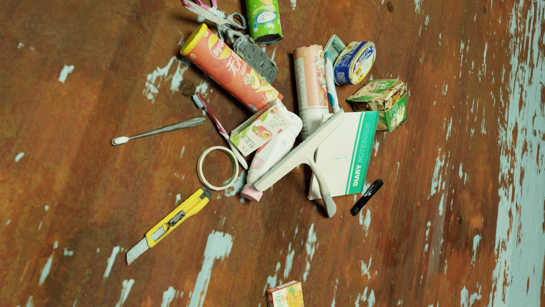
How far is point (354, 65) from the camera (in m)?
0.95
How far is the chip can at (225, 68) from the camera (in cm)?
76.9
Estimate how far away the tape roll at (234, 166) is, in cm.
76.6
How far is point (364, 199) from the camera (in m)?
1.00
